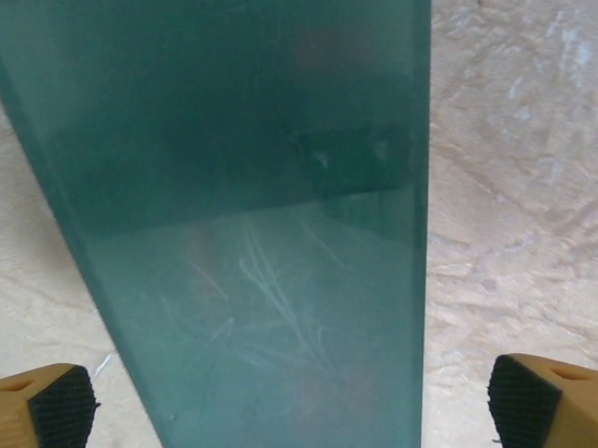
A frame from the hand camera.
Work out how far the spot at column 418, row 76 is from the camera's viewpoint. Give it in cm. -> About 9.5 cm
Work out how far the spot at column 459, row 200 is from the camera's viewpoint. Give it in cm. -> About 11.0 cm
Work out how far the spot at column 439, row 221 is from the camera's viewpoint. Give it in cm. -> About 11.3 cm
Work out how far the spot at column 31, row 16 is from the camera's viewpoint. Give it in cm. -> About 7.0 cm
Work out how far the spot at column 411, row 20 is from the camera's viewpoint. Give it in cm. -> About 8.9 cm
Work out how far the spot at column 588, row 117 is from the camera's viewpoint. Give it in cm. -> About 10.3 cm
From where this photo was taken, how far away is the spot at column 557, row 422? Give it in cm. -> About 7.4 cm
